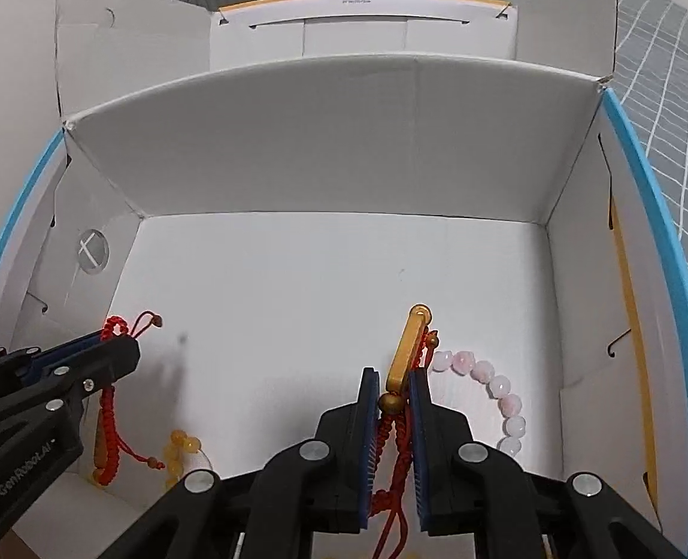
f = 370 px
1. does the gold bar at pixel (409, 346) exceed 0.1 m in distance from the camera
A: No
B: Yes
B
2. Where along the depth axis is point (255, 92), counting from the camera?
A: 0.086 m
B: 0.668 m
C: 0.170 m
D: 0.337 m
C
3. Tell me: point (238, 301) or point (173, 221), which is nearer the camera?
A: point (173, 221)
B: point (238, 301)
B
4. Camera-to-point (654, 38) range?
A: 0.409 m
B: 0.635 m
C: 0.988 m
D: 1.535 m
A
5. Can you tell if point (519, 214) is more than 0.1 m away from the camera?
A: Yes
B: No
A
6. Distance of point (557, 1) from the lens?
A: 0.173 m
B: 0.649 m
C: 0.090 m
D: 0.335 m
A
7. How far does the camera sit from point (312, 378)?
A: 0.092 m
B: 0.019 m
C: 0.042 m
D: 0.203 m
D
